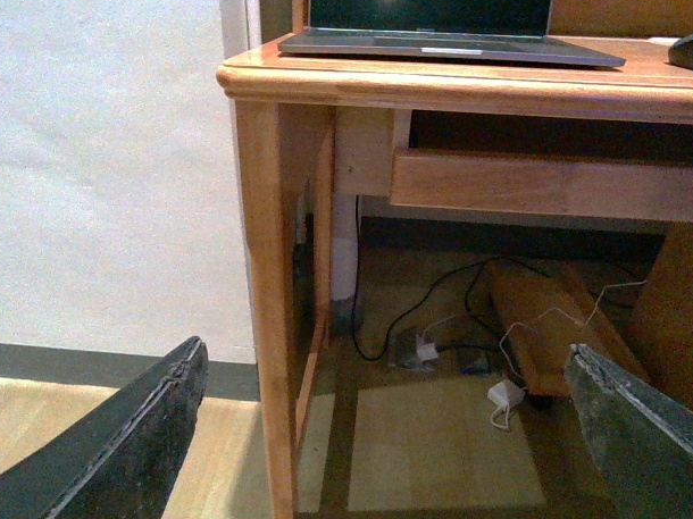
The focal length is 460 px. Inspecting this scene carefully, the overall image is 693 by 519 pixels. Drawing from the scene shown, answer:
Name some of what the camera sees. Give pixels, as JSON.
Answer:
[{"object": "wooden box", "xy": [540, 325]}]

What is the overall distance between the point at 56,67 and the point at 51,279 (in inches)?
15.45

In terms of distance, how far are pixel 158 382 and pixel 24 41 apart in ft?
2.477

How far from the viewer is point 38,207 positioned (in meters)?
0.757

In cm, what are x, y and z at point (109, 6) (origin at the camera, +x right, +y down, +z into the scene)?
(-31.3, -33.5, 59.5)

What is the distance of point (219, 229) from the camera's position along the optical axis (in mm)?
752

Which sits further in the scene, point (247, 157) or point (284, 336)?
point (284, 336)

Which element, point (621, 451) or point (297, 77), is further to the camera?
point (297, 77)

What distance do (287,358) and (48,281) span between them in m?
0.587

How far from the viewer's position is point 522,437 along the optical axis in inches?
35.87

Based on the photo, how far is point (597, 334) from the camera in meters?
1.052

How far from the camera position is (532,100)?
33.0cm

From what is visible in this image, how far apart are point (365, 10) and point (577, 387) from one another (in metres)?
0.561

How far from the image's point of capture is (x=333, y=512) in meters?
0.776

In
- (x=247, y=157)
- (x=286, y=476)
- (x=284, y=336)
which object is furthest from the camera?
(x=286, y=476)

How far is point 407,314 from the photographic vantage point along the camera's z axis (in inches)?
48.20

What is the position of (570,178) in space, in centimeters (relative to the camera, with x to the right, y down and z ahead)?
(18.2, -6.5, 36.6)

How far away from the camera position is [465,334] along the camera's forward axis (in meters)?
1.162
